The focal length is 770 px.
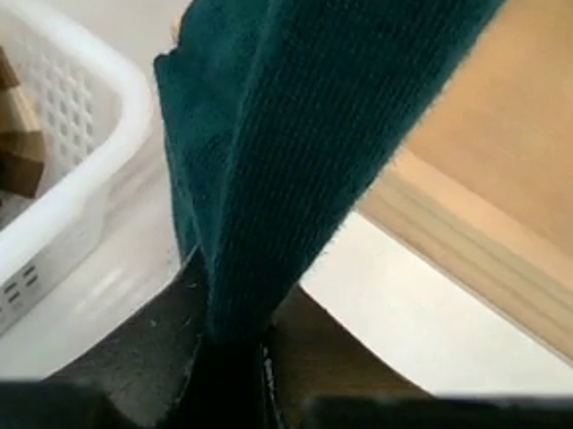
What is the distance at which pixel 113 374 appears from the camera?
0.08 m

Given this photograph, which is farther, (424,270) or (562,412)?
(424,270)

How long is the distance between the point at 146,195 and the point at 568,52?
0.27m

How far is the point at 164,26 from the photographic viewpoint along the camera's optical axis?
485mm

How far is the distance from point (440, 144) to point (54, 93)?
0.679 feet

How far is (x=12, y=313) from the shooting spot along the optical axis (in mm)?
361

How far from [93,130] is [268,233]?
284 millimetres

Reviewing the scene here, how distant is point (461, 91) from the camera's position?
1.467 feet

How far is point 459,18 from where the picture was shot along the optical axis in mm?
71

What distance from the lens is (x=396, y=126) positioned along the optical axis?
0.08 metres

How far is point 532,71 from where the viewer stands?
0.45m

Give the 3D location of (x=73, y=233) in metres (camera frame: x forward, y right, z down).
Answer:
(0.350, -0.097, 0.008)

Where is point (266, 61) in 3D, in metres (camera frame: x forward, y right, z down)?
(0.076, -0.002, -0.015)

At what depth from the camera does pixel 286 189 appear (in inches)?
3.31

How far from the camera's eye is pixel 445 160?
42.1 cm

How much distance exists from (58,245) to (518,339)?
216mm

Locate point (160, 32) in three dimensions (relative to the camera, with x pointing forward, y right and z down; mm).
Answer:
(481, -80, -116)

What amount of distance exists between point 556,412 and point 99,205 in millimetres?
336
